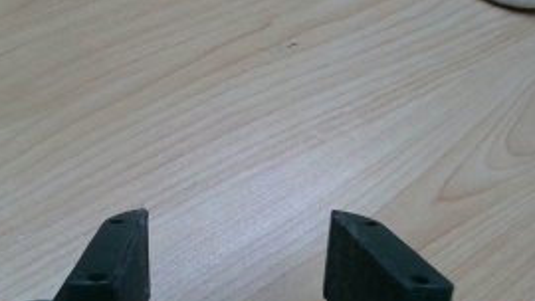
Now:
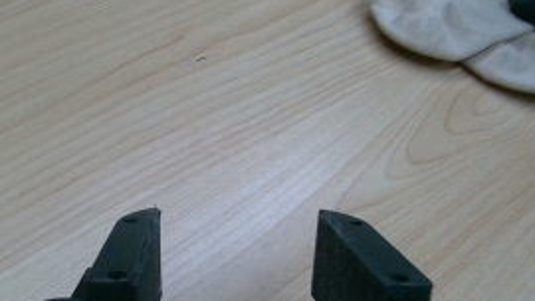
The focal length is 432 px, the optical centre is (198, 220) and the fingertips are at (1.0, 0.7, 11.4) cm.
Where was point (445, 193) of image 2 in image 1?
out of view
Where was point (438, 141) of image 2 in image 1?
out of view
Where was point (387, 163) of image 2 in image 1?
[487, 153]
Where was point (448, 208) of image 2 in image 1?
out of view
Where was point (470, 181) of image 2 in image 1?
out of view
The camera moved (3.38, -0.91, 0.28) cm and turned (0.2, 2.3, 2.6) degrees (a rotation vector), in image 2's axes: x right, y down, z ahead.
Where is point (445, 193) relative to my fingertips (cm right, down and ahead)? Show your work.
In image 1: out of view, so can't triangulate
Estimated depth ≈ 17.8 cm
Right of the camera = (x - centre x) × depth / focal length = (445 - 198) × 17.8 / 432 = 10.2 cm
Down from the camera = (y - centre y) × depth / focal length = (193 - 220) × 17.8 / 432 = -1.1 cm
From the fingertips = (right, down, depth) - fingertips = (10.2, -1.1, 17.8) - (1.0, 0.7, 11.4) = (9.2, -1.8, 6.4) cm
Between the fingers? no
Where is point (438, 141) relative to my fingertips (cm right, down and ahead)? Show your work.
In image 1: out of view, so can't triangulate
Estimated depth ≈ 19.5 cm
Right of the camera ≈ 11.0 cm
Down from the camera ≈ -3.6 cm
From the fingertips = (right, down, depth) - fingertips = (11.0, -3.6, 19.5) - (1.0, 0.7, 11.4) = (10.0, -4.3, 8.1) cm
Between the fingers? no
